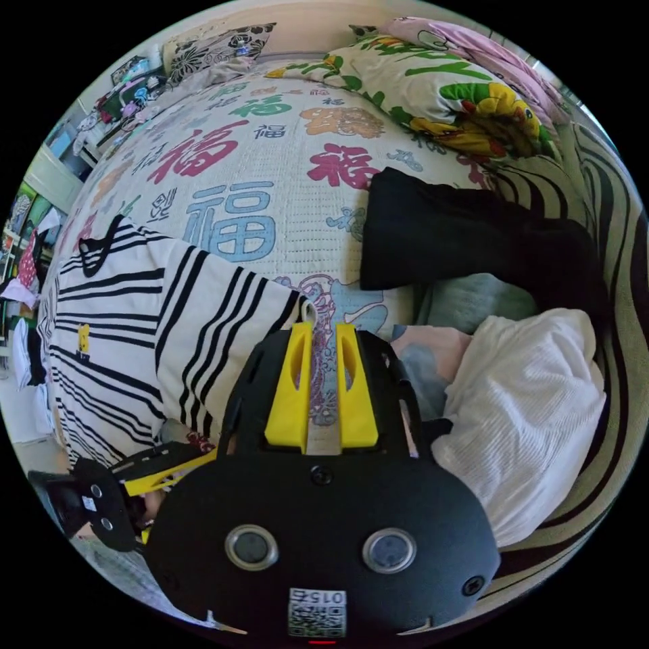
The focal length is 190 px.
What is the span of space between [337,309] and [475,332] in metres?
0.139

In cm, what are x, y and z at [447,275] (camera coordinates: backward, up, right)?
(-16.2, 5.4, 12.0)

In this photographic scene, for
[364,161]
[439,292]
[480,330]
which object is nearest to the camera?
[480,330]

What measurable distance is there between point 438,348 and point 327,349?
11.1cm

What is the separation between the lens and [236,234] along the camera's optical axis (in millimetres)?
203

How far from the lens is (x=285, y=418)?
0.065 metres

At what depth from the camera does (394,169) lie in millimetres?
208

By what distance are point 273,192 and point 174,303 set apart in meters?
0.194

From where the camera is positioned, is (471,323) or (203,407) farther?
(203,407)

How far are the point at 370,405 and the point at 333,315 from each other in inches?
5.62

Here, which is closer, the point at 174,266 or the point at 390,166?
the point at 174,266

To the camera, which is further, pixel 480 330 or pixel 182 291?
pixel 182 291

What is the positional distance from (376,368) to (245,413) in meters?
0.060

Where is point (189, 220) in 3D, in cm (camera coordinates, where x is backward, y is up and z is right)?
(-19.9, 15.4, -19.2)

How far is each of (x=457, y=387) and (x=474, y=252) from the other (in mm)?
137

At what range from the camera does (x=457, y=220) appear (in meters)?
0.169

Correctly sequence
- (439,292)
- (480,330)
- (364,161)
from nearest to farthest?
(480,330) → (439,292) → (364,161)

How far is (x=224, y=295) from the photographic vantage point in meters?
0.194

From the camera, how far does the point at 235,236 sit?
0.664 ft

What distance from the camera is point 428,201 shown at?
0.195 m

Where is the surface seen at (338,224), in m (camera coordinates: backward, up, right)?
(-0.215, 0.131, 0.015)

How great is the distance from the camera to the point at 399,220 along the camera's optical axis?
183 millimetres

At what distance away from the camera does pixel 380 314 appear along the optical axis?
211mm
